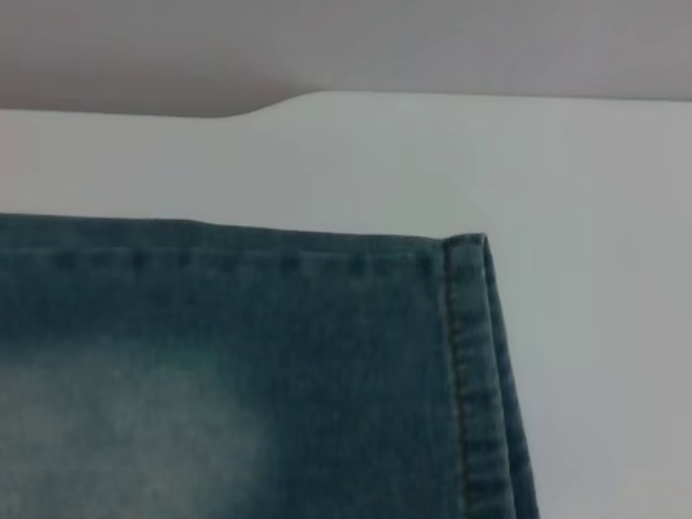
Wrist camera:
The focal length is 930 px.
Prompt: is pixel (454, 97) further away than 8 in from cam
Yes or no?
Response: Yes.

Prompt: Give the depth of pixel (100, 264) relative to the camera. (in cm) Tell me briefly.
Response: The camera sees pixel (100, 264) at a depth of 39.1 cm.

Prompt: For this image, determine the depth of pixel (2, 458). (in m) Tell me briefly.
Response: Pixel (2, 458) has a depth from the camera of 0.337 m.

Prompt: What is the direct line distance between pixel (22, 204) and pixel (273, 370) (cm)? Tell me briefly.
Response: Between pixel (22, 204) and pixel (273, 370), the distance is 14.6 cm.

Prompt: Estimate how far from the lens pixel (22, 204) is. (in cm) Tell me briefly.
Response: Pixel (22, 204) sits 41.9 cm from the camera.

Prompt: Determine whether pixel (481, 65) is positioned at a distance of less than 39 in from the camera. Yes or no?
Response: Yes.

